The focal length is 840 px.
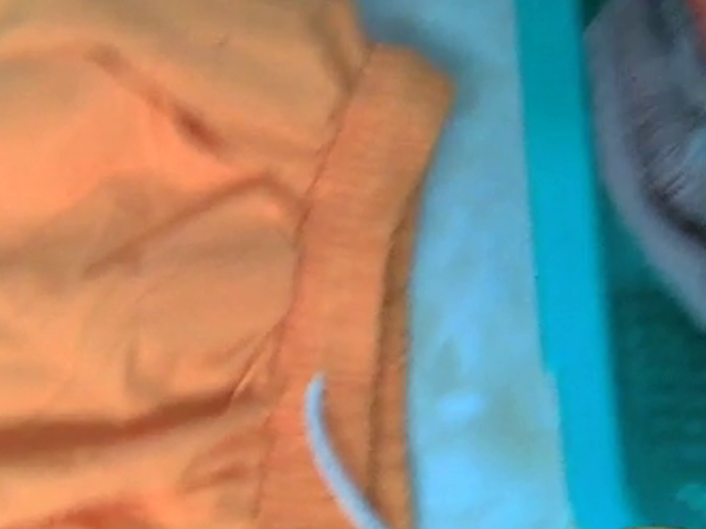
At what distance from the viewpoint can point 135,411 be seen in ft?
1.054

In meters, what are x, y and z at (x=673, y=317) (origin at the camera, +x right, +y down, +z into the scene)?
(0.117, 0.020, 0.331)

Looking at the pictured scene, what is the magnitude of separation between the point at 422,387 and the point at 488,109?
0.122 metres

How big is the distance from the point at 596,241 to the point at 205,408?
15.9 centimetres

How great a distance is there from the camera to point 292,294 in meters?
0.329

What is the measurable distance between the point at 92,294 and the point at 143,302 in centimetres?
2.2

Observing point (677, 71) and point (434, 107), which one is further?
point (434, 107)

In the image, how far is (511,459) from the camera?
330 millimetres

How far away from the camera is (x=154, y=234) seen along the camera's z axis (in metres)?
0.343

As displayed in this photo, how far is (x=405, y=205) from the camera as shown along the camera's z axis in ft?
1.107

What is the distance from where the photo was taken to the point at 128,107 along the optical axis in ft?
1.129

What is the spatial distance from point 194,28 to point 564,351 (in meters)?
0.195

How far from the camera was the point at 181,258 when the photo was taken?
337mm

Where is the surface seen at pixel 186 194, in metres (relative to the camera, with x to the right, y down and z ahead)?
(-0.070, -0.030, 0.347)

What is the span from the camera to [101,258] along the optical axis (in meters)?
0.339

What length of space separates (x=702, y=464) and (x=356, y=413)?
0.122m

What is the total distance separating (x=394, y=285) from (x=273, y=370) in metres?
0.059

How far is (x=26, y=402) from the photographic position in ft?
1.065

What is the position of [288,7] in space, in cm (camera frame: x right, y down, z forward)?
(-2.6, -10.3, 33.2)

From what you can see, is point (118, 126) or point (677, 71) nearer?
point (677, 71)
